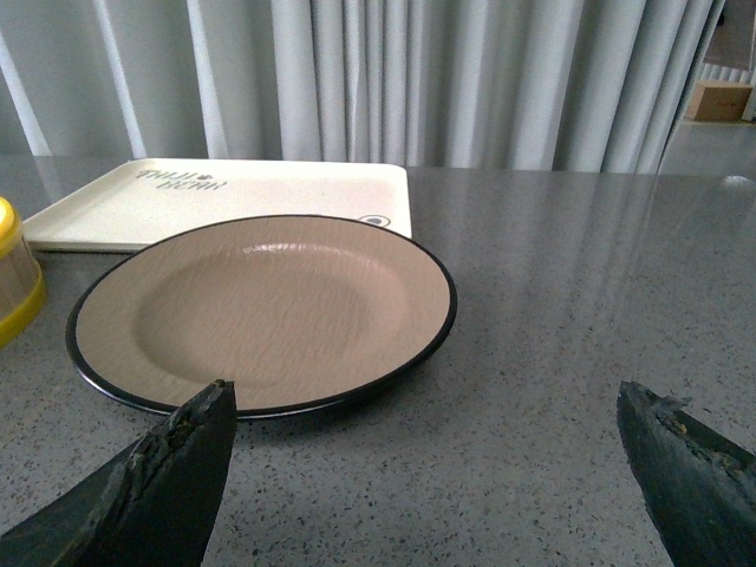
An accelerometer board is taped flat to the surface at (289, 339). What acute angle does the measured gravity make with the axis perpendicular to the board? approximately 12 degrees
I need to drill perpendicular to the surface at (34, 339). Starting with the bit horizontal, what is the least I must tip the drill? approximately 90 degrees
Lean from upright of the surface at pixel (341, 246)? approximately 56 degrees
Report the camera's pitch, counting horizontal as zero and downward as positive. approximately 29 degrees
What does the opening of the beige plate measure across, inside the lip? approximately 20.1 cm
